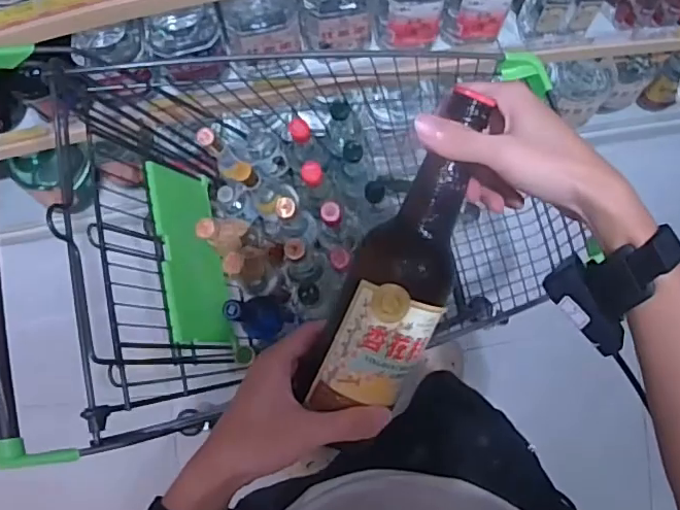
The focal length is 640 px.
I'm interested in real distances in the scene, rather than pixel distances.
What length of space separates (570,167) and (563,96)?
3.727ft

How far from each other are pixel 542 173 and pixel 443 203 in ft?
0.228

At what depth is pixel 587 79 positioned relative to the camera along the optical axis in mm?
1396

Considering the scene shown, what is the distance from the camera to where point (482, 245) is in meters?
1.136

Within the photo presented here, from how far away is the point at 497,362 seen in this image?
1.519 metres

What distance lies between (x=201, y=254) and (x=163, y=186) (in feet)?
0.381

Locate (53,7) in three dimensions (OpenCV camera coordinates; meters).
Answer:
(-0.389, -0.351, 0.778)

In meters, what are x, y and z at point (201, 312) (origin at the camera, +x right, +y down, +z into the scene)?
(-0.197, 0.083, 0.896)

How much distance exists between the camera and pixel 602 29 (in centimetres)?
117.5

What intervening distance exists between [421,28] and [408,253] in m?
0.800

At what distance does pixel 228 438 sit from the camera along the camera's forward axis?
1.393ft

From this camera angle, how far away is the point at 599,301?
415 mm

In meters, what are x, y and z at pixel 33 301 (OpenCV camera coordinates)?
(-0.731, 0.118, 1.405)

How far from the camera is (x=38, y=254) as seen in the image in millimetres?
1423

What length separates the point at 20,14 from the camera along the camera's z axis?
768 mm

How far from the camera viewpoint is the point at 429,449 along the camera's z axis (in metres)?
0.585
